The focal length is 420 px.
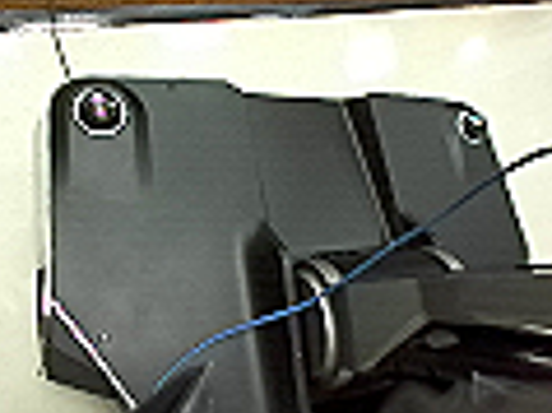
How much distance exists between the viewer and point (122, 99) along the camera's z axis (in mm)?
462

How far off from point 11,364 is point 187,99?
0.48 metres

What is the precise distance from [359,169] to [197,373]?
0.53 meters

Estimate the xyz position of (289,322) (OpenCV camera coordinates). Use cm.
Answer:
(1.4, 11.3, 41.1)

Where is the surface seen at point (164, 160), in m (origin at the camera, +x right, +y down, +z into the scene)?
(-0.124, -0.052, 0.467)

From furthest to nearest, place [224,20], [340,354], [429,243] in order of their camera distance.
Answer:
[224,20] → [429,243] → [340,354]

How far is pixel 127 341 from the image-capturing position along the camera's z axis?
39.7 centimetres

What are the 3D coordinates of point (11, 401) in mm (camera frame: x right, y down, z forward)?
(-391, 289, 621)

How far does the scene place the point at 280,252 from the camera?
439 mm

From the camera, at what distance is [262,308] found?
433mm

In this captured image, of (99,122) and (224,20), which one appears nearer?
(99,122)

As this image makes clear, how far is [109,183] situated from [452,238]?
45.0 cm

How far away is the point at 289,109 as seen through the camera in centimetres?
61.0

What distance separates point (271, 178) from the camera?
545mm

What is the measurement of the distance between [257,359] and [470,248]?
1.164 ft

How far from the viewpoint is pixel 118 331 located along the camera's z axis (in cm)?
39.8

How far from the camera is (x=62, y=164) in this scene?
431 millimetres

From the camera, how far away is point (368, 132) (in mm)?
614

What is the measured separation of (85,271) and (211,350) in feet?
0.47

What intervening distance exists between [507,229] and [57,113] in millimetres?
619

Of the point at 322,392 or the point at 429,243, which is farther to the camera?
the point at 429,243

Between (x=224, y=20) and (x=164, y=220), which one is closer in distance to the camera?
(x=164, y=220)

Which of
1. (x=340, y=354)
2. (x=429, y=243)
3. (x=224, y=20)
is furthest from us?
(x=224, y=20)
